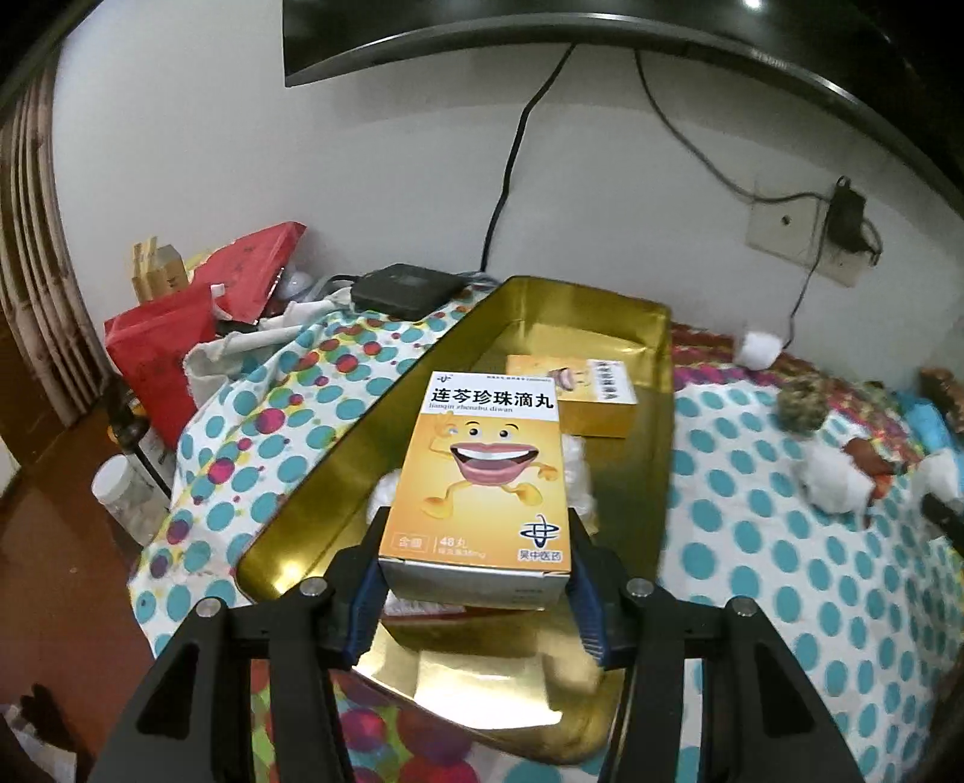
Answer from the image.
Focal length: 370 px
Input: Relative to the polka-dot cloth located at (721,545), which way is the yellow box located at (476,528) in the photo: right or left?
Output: left
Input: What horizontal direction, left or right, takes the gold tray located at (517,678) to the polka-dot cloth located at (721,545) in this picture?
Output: right
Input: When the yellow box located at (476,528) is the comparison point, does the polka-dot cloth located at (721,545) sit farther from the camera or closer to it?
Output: farther
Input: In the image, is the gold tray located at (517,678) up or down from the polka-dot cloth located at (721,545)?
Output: down
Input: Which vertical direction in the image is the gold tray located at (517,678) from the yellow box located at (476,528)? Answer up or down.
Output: down
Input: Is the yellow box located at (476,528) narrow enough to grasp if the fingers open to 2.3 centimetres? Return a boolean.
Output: false
